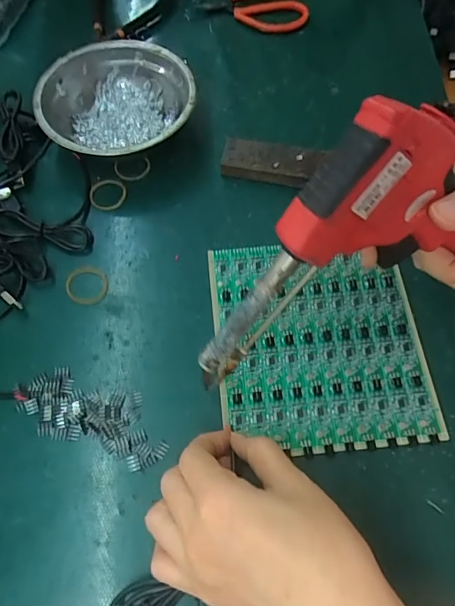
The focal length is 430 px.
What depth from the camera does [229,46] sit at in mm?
419

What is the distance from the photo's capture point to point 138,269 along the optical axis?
0.32 meters

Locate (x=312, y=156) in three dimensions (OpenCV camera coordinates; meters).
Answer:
(0.069, -0.118, 0.346)

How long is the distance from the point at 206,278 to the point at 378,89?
0.44 meters

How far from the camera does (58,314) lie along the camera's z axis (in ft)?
1.02

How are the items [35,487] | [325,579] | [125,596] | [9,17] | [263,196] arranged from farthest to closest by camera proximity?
[9,17], [263,196], [35,487], [125,596], [325,579]

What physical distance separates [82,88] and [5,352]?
0.780 ft

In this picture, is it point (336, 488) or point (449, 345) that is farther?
point (449, 345)

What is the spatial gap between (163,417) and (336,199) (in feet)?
0.57

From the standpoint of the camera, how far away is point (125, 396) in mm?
285

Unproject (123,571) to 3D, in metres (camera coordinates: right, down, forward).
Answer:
(-0.059, 0.152, 0.243)

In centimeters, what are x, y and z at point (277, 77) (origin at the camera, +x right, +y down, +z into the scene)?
(4.7, -21.0, 39.8)

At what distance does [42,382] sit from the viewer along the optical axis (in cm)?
28.6

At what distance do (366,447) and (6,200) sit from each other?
1.063 ft

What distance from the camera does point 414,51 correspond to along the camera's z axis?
537mm

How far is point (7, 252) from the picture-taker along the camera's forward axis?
1.045 ft

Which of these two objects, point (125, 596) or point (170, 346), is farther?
point (170, 346)

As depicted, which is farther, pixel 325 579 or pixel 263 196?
pixel 263 196

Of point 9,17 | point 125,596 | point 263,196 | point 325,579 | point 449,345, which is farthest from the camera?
point 9,17

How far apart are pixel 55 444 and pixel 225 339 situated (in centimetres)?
13.1

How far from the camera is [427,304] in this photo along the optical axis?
313 mm

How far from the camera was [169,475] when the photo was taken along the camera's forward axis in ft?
0.78

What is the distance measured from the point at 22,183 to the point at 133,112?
0.11m
